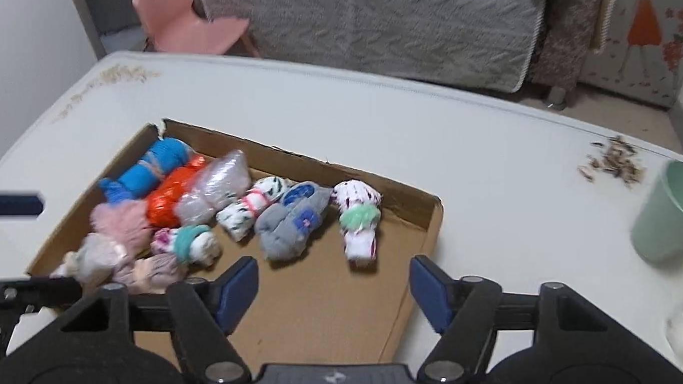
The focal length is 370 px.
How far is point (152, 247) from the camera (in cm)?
29.3
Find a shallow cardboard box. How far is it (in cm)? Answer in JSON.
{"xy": [315, 309], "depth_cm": 27.6}
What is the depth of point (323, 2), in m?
1.077
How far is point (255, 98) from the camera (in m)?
0.472
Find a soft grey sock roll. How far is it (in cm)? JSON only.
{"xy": [284, 228], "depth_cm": 29.0}
